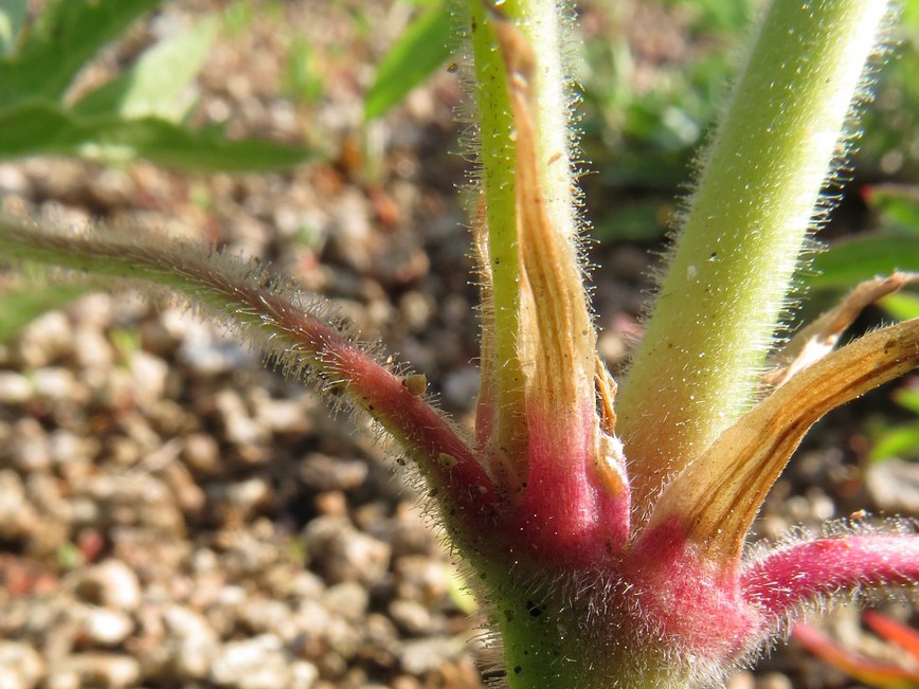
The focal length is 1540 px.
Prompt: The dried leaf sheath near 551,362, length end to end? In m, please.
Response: 0.017 m.

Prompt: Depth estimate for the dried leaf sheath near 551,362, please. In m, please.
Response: 0.047 m.

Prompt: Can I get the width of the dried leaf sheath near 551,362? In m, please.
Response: 0.004 m.

